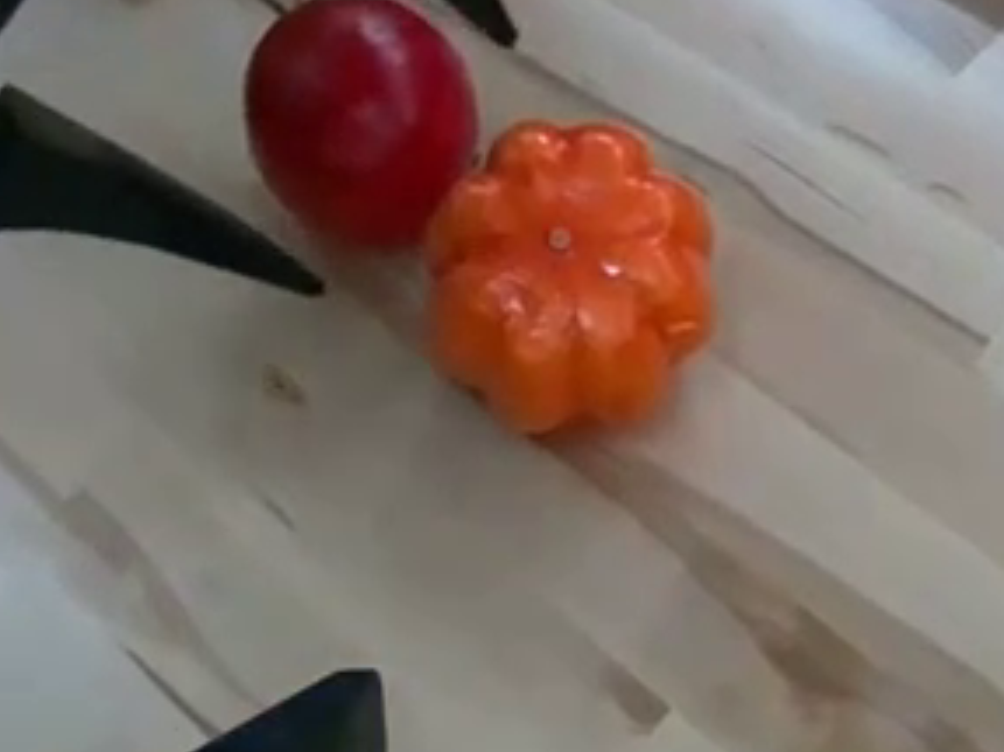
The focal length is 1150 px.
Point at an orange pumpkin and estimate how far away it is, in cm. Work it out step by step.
Pixel: (571, 229)
Endpoints: (570, 127), (570, 421)
Span in the image = 421 − 127 = 294 px
True span ≈ 7.6 cm
Depth = focal length × true span / span in the image = 1150 × 7.6 / 294 = 29.7 cm
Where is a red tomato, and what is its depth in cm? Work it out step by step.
Pixel: (355, 89)
Endpoints: (250, 120), (474, 120)
Span in the image = 474 − 250 = 224 px
True span ≈ 6.4 cm
Depth = focal length × true span / span in the image = 1150 × 6.4 / 224 = 32.9 cm
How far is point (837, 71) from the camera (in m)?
0.381
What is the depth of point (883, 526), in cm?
31.5
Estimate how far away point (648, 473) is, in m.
0.326
